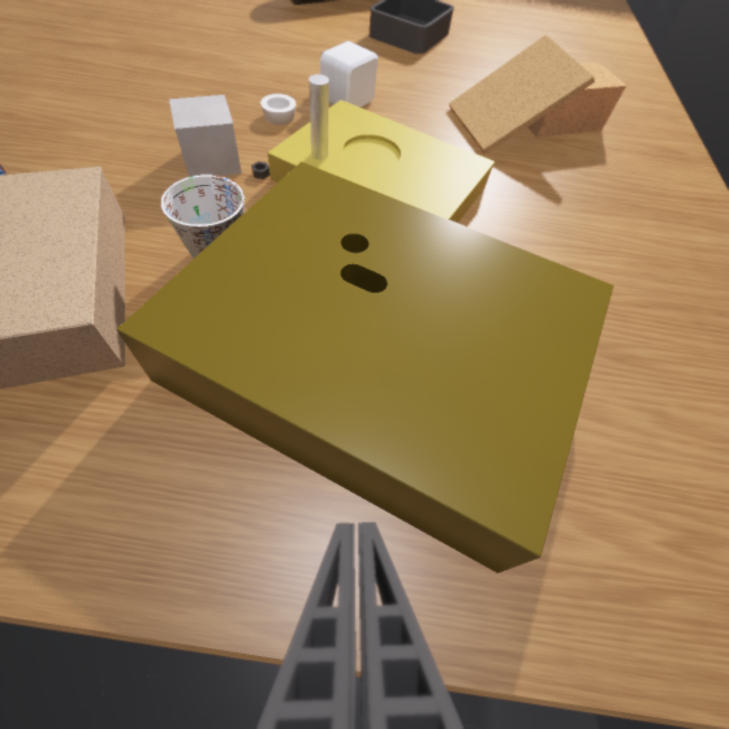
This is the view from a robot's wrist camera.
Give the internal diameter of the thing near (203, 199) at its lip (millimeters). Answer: 45 millimeters
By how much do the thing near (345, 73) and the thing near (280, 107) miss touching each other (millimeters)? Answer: 32 millimeters
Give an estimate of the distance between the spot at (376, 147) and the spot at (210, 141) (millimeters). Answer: 127 millimeters
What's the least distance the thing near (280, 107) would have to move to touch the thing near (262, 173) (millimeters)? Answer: 65 millimeters
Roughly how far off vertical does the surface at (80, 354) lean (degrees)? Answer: 0°
